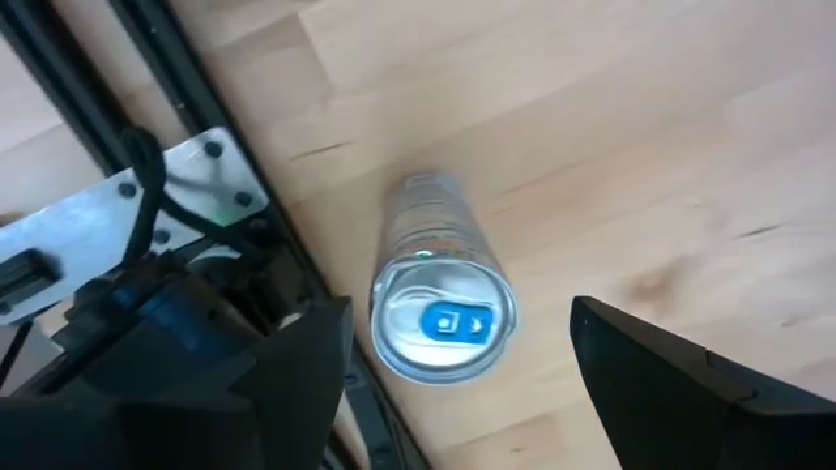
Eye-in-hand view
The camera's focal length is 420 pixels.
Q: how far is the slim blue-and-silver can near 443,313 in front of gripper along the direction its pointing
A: 0.029 meters.
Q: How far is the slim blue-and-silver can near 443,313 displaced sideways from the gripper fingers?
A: 0.003 meters left.
